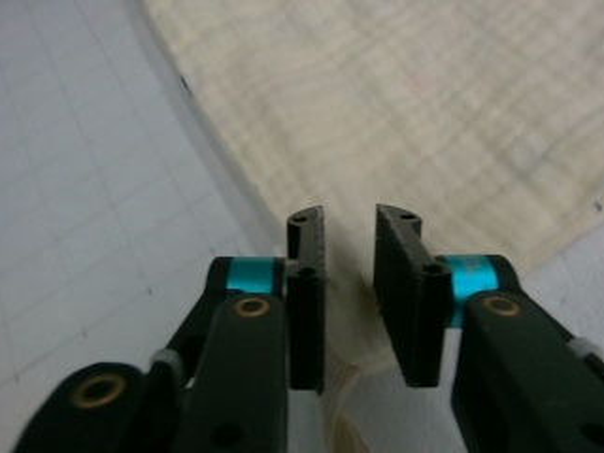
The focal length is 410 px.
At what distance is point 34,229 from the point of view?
0.505ft

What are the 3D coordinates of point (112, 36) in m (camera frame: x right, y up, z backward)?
(-0.092, 0.092, -0.199)

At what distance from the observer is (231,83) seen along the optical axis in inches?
6.65

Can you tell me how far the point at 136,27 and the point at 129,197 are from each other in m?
0.100

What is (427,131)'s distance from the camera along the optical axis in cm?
14.0

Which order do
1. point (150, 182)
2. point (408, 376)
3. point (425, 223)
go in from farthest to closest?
point (150, 182)
point (425, 223)
point (408, 376)

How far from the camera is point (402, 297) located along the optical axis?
7.9 cm

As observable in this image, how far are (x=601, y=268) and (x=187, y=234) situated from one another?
0.124m

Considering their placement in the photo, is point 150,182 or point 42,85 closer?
point 150,182

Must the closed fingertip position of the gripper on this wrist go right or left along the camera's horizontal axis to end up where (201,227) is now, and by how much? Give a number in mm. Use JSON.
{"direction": "left", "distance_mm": 44}

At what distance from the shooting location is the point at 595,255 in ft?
0.366

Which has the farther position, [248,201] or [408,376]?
[248,201]

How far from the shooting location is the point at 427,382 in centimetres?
7.6

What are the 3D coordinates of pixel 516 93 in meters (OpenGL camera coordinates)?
(0.074, 0.046, -0.140)

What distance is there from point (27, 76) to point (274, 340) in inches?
8.25

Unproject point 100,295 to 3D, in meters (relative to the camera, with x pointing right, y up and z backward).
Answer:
(-0.066, -0.023, -0.136)

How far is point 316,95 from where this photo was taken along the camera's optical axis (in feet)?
0.516

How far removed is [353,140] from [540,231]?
2.58 inches

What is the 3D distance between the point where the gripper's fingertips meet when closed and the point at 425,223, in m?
0.031

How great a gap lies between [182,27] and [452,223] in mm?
154

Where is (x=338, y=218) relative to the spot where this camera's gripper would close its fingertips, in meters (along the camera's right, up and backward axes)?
(0.000, 0.009, -0.006)

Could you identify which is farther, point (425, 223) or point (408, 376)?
point (425, 223)

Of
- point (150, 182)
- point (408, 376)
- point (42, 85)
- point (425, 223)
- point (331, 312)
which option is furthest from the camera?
point (42, 85)

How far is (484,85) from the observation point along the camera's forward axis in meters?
0.145

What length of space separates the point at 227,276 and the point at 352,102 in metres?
0.096

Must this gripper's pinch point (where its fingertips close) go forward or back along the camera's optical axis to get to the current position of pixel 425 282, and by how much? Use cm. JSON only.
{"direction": "back", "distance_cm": 4.2}

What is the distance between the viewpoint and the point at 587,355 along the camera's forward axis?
6.0 cm
